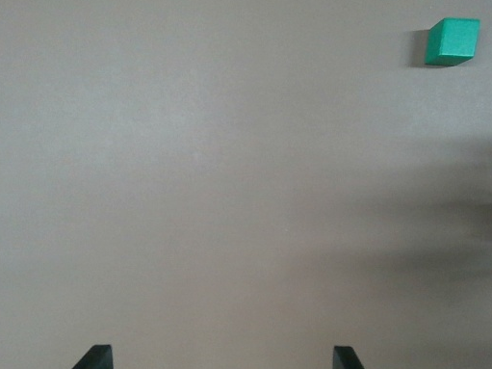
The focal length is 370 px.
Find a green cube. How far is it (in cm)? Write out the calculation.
Position in the image: (452, 39)
Edge pixels: (450, 65), (453, 19)
Size in pixels = √((453 − 450)² + (65 − 19)²) = 46 px
Real size ≈ 6.1 cm
Distance from the camera = focal length × real size / size in pixels = 370 × 6.1 / 46 = 49.1 cm
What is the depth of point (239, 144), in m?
0.605
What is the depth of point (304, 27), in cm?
56.5
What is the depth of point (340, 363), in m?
0.138
